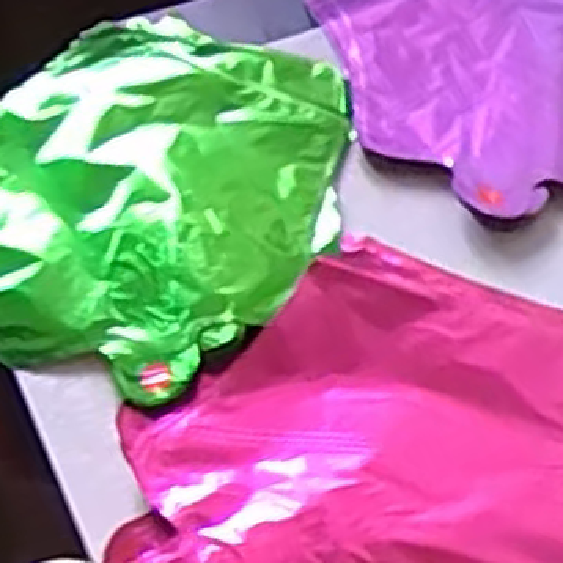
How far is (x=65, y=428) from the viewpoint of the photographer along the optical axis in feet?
1.81

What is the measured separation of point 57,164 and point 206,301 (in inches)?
5.63

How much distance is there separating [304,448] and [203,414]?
0.171ft

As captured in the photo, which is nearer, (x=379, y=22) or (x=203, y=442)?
(x=203, y=442)

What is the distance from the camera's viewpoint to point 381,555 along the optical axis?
0.50 m

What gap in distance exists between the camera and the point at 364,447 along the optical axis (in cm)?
53.4

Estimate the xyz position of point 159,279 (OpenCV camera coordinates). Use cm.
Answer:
(-6.5, -0.1, 59.6)

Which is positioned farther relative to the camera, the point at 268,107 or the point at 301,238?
the point at 268,107

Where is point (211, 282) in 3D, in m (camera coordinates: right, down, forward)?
(-0.037, 0.000, 0.589)

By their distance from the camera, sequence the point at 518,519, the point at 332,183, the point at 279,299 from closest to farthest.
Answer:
the point at 518,519, the point at 279,299, the point at 332,183

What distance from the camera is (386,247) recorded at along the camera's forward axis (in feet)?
2.04

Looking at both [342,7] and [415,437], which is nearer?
[415,437]

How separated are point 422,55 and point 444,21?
37 mm

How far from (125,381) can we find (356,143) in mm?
212

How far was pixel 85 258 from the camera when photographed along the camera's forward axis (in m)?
0.61

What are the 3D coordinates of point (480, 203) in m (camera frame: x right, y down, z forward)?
(0.111, -0.043, 0.632)

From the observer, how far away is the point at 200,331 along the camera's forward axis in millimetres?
567

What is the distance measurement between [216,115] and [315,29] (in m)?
0.11

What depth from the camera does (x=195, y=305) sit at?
1.898ft

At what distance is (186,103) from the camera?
0.69 m

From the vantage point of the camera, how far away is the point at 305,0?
2.578ft

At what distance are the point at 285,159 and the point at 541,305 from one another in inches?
6.69

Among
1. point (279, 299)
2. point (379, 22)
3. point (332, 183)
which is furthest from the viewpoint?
point (379, 22)
